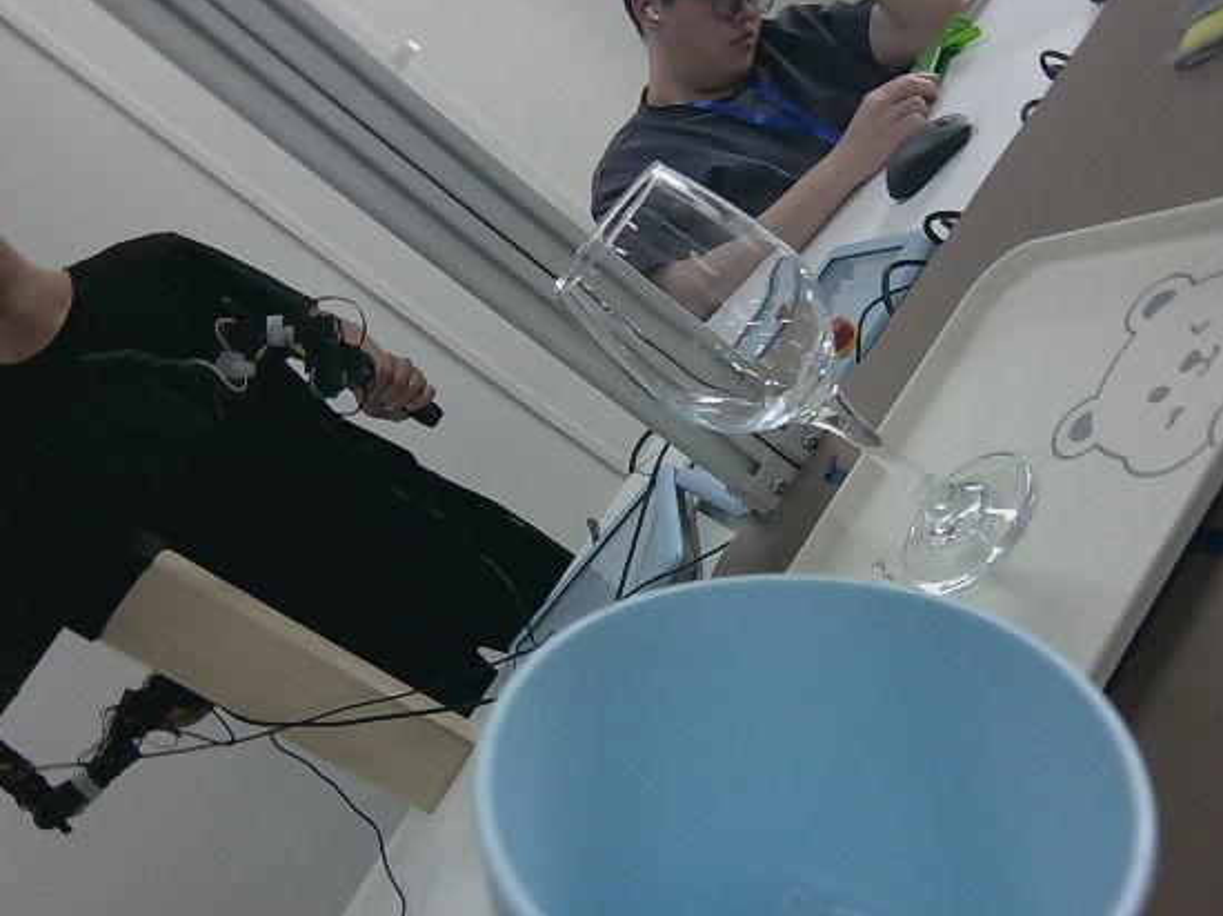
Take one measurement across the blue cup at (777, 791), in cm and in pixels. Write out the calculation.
Real size ~ 8.6 cm
Edges: (476, 791), (1148, 791)
Apparent size = 1148 - 476 = 672 px
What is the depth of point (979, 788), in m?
0.16
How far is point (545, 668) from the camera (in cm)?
15.5
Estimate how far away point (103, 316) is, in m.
1.15
